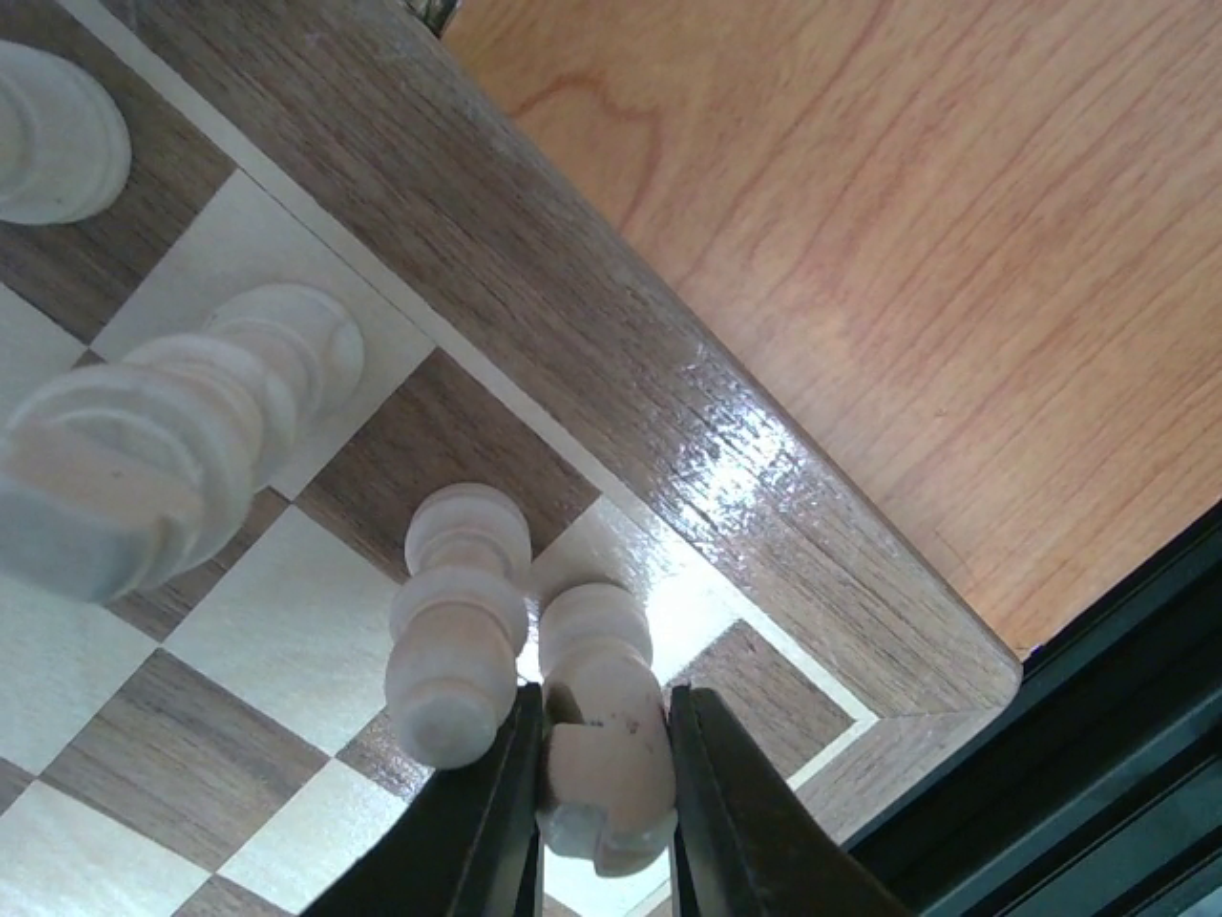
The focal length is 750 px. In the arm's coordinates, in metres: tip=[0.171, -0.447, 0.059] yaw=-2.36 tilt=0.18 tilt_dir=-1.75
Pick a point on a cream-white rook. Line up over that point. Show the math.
Cream-white rook: at (608, 816)
Where the gripper would land: (609, 731)
Offset right in the picture ≈ -0.002 m
Offset up in the picture ≈ 0.002 m
Picture right, in the arm's axes = (cos(yaw), sin(yaw)) = (cos(-2.36), sin(-2.36)) = (-0.710, -0.704)
Picture up, in the arm's axes = (-sin(yaw), cos(yaw)) = (0.704, -0.710)
Move = offset right × picture right + offset up × picture up = -0.002 × (-0.710, -0.704) + 0.002 × (0.704, -0.710) = (0.003, 0.000) m
Goal = tip + move = (0.171, -0.447) + (0.003, 0.000) = (0.174, -0.447) m
Distance to move = √(0.003² + 0.000²) = 0.003 m
Lined up to begin with (within 0.02 m)? 0.003 < 0.02, so yes
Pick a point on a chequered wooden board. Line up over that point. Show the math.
Chequered wooden board: at (201, 763)
Where the gripper would land: (609, 731)
Offset right in the picture ≈ -0.060 m
Offset up in the picture ≈ -0.016 m
Picture right, in the arm's axes = (cos(yaw), sin(yaw)) = (cos(-2.36), sin(-2.36)) = (-0.710, -0.704)
Picture up, in the arm's axes = (-sin(yaw), cos(yaw)) = (0.704, -0.710)
Move = offset right × picture right + offset up × picture up = -0.060 × (-0.710, -0.704) + (-0.016) × (0.704, -0.710) = (0.031, 0.054) m
Goal = tip + move = (0.171, -0.447) + (0.031, 0.054) = (0.202, -0.393) m
Distance to move = √(0.031² + 0.054²) = 0.062 m
Lined up to begin with (within 0.02 m)? 0.062 ≥ 0.02, so no
